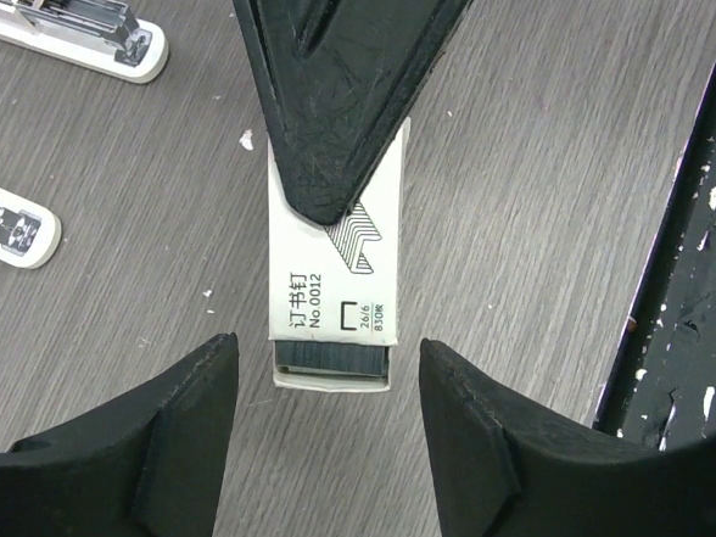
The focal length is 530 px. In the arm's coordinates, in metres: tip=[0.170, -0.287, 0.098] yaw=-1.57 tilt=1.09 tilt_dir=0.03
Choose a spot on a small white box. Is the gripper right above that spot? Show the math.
Small white box: pixel (334, 263)
Going straight down, the gripper lands at: (327, 348)
Gap right in the picture ≈ 0.004 m
Gap up in the picture ≈ 0.017 m
Picture right, in the arm's axes = (cos(yaw), sin(yaw)) = (cos(-1.57), sin(-1.57)) = (0.001, -1.000)
Picture up, in the arm's axes = (-sin(yaw), cos(yaw)) = (1.000, 0.001)
Move = gap right × picture right + gap up × picture up = 0.004 × (0.001, -1.000) + 0.017 × (1.000, 0.001) = (0.017, -0.004) m
Goal = tip + move = (0.170, -0.287) + (0.017, -0.004) = (0.187, -0.291) m
Length of the move = √(0.017² + (-0.004)²) = 0.017 m
Lined up (within 0.02 m)? 0.017 < 0.02, so yes
